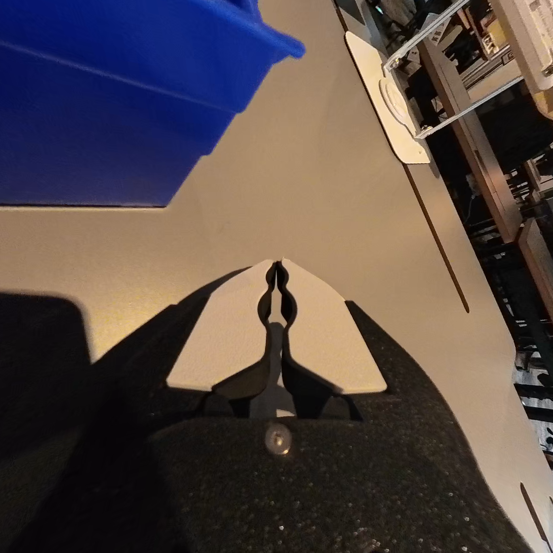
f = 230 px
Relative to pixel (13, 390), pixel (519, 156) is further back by 218.2 cm.
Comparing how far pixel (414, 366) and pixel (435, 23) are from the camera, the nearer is pixel (414, 366).
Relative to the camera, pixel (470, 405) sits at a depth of 29.2 cm.
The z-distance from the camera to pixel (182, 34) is 5.4 cm.
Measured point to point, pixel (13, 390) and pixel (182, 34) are 12.7 cm apart.
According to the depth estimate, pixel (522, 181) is 276.9 cm from the camera.
